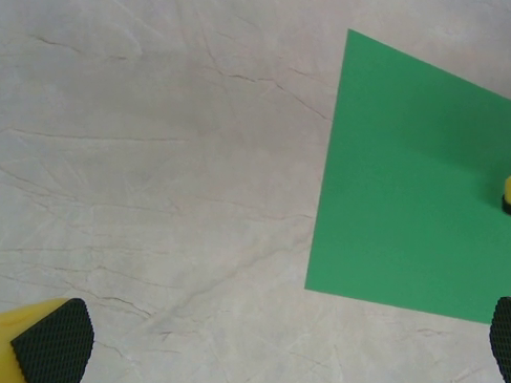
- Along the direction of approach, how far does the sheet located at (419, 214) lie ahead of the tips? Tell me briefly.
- I'd say 7.2 inches.
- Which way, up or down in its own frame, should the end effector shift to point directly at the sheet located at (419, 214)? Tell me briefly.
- Move the gripper down.
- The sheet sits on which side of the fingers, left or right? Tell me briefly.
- Should be right.
